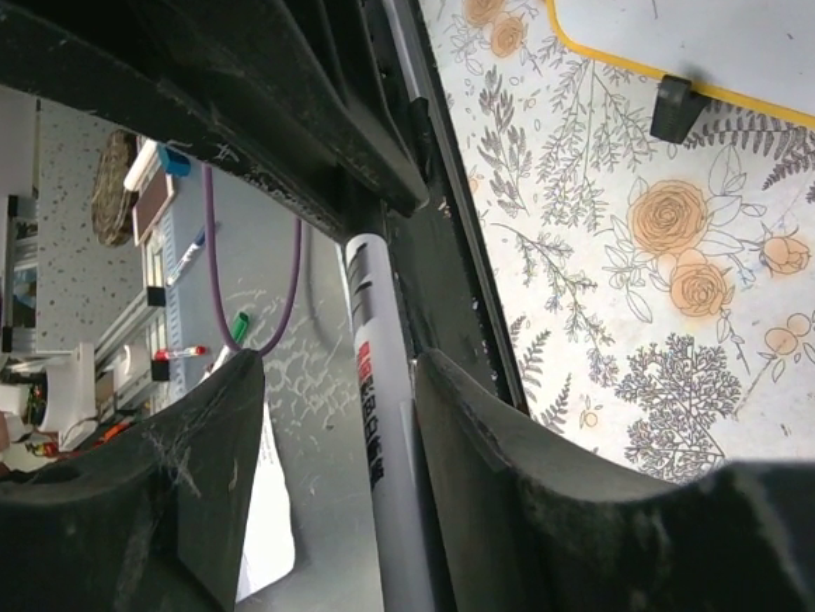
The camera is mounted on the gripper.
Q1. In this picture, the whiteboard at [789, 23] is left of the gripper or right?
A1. right

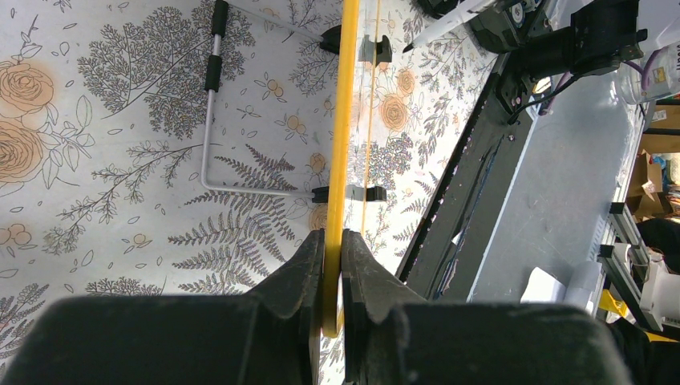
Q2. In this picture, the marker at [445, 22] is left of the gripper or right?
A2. right

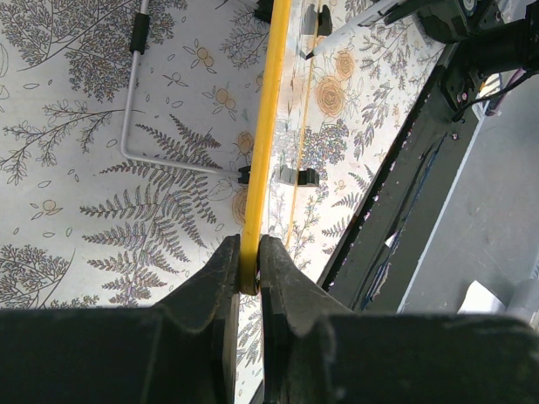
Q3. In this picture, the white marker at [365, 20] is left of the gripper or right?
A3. right

